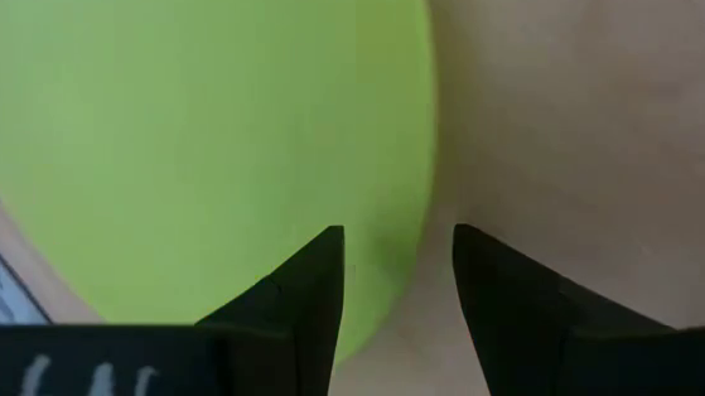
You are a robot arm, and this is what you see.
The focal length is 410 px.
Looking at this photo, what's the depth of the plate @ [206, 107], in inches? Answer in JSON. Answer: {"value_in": 5.7}
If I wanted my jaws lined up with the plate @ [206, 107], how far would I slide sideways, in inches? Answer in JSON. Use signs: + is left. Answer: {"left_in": 2.5}
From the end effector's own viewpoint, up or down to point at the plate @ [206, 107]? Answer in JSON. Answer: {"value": "up"}
